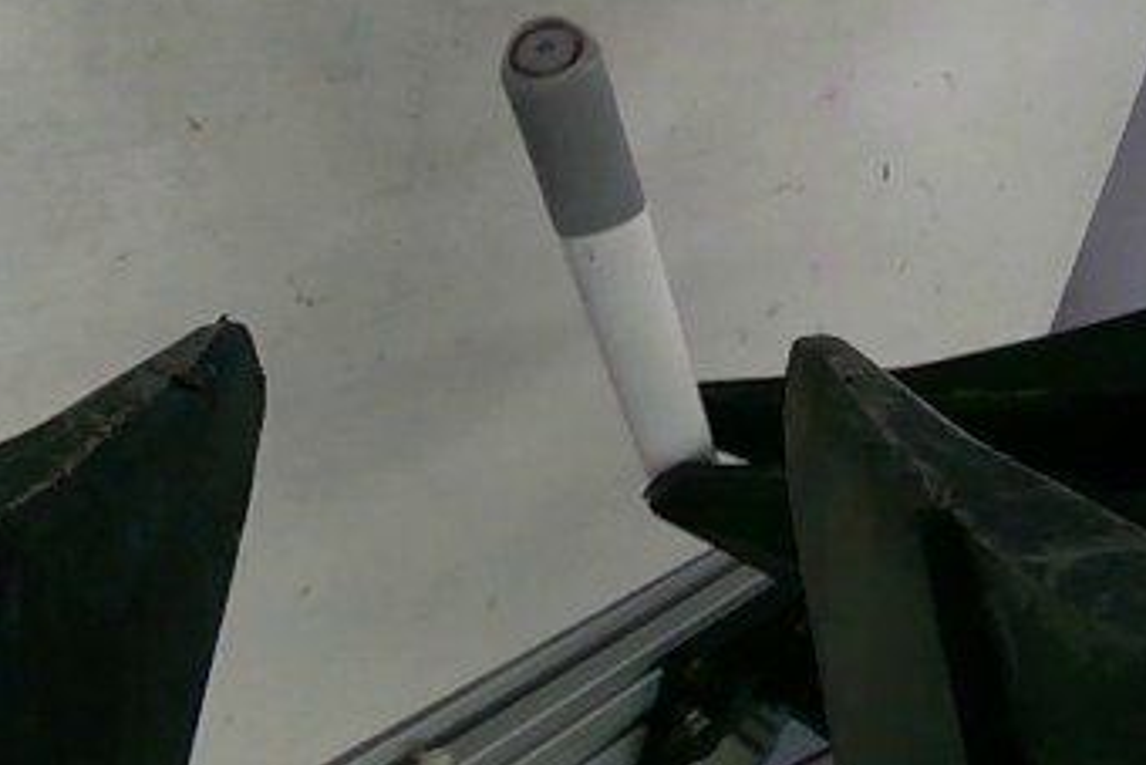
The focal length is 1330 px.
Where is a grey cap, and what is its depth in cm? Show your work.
Pixel: (557, 79)
Edge pixels: (523, 139), (617, 111)
Size in pixels = sqrt((617 - 523)^2 + (139 - 111)^2) = 98 px
Actual size: about 1.2 cm
Depth = focal length * actual size / size in pixels = 1330 * 1.2 / 98 = 16.3 cm
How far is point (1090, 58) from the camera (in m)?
0.62
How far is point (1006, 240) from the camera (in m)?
0.63
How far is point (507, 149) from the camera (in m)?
0.33
